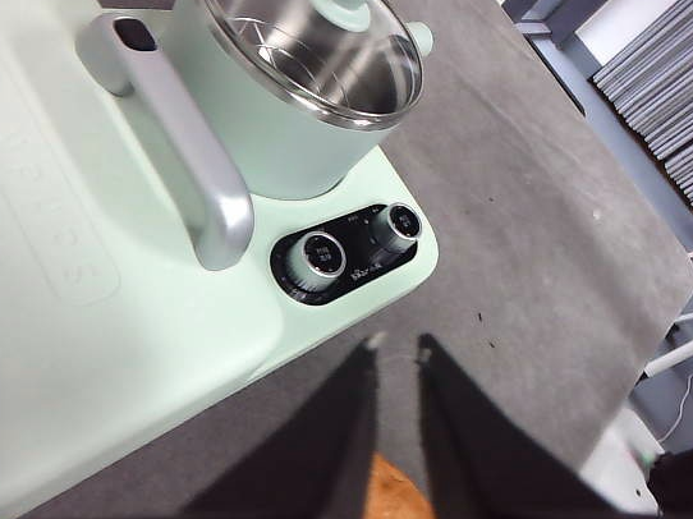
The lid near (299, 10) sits 27.7 cm from the gripper's fingertips.
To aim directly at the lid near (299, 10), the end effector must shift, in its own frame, up.
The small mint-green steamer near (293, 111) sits 22.1 cm from the gripper's fingertips.
